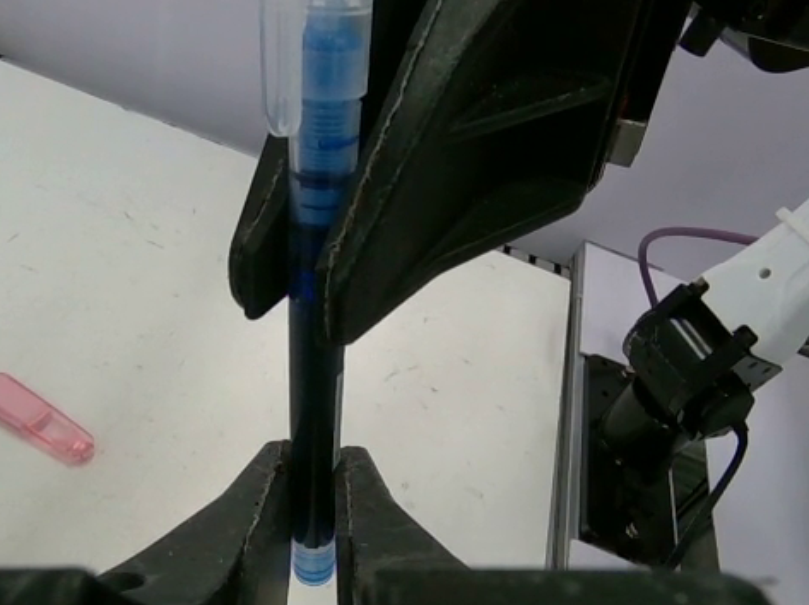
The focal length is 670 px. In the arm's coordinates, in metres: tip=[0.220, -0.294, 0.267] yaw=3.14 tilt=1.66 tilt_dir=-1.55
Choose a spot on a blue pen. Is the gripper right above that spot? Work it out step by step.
Blue pen: at (317, 11)
Going straight down, the gripper lands at: (317, 461)
Error right in the image ≈ -0.019 m
Error up in the image ≈ 0.000 m
Image right, in the arm's axes = (cos(yaw), sin(yaw)) = (cos(3.14), sin(3.14)) = (-1.000, 0.002)
Image up, in the arm's axes = (-sin(yaw), cos(yaw)) = (-0.002, -1.000)
Move = error right × image right + error up × image up = -0.019 × (-1.000, 0.002) + 0.000 × (-0.002, -1.000) = (0.019, 0.000) m
New position = tip + move = (0.220, -0.294) + (0.019, 0.000) = (0.239, -0.294) m
Distance to move = √(0.019² + 0.000²) = 0.019 m
Lined up (within 0.02 m)? 0.019 < 0.02, so yes
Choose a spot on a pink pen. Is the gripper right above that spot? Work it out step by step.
Pink pen: at (2, 397)
Going straight down, the gripper lands at: (317, 461)
Error right in the image ≈ -0.160 m
Error up in the image ≈ 0.200 m
Image right, in the arm's axes = (cos(yaw), sin(yaw)) = (cos(3.14), sin(3.14)) = (-1.000, 0.002)
Image up, in the arm's axes = (-sin(yaw), cos(yaw)) = (-0.002, -1.000)
Move = error right × image right + error up × image up = -0.160 × (-1.000, 0.002) + 0.200 × (-0.002, -1.000) = (0.160, -0.200) m
New position = tip + move = (0.220, -0.294) + (0.160, -0.200) = (0.380, -0.494) m
Distance to move = √(0.160² + (-0.200)²) = 0.256 m
Lined up (within 0.02 m)? 0.256 ≥ 0.02, so no
